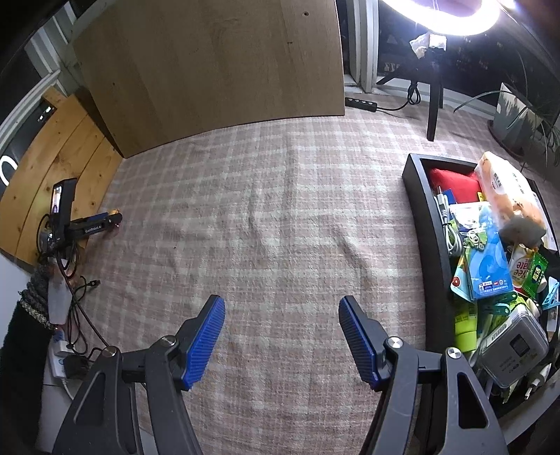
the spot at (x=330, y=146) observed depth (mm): 319
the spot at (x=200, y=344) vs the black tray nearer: spot at (x=200, y=344)
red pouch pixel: (x=453, y=185)
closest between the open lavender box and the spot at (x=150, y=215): not in the image
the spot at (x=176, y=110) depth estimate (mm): 350
